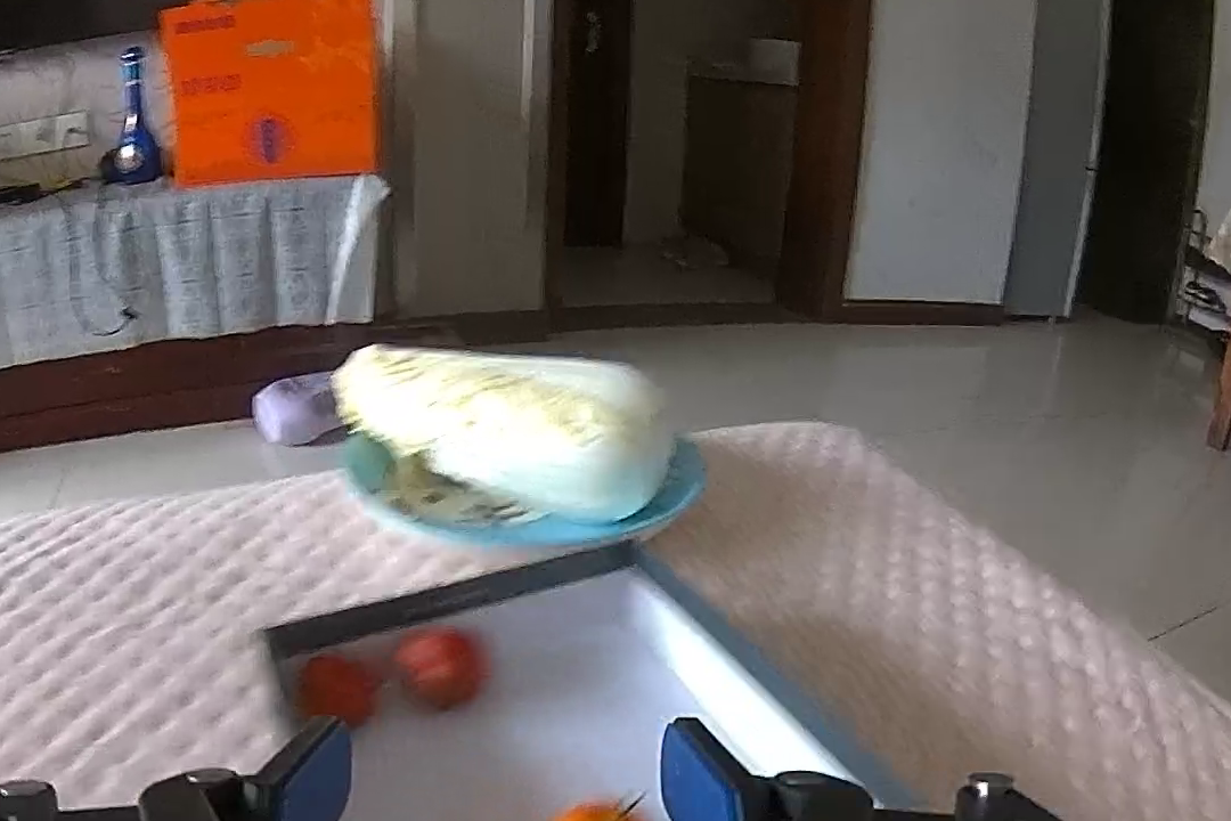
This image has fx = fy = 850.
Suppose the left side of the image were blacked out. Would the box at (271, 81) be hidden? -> yes
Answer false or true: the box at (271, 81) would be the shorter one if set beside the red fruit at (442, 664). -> false
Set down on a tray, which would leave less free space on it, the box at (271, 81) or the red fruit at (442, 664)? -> the box
